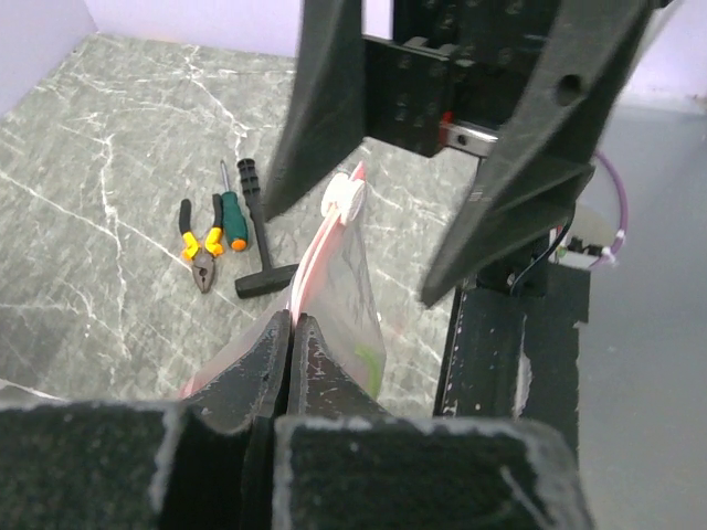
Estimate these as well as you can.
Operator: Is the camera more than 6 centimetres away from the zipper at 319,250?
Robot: yes
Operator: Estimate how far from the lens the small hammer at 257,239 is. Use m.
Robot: 0.541 metres or so.
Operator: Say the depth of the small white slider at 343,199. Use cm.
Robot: The depth is 15.5 centimetres.
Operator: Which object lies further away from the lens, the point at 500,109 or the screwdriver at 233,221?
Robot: The screwdriver at 233,221 is further away.
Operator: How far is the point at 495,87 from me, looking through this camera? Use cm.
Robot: The depth is 20.4 centimetres.
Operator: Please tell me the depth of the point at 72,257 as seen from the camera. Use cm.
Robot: Close to 53.9 centimetres.
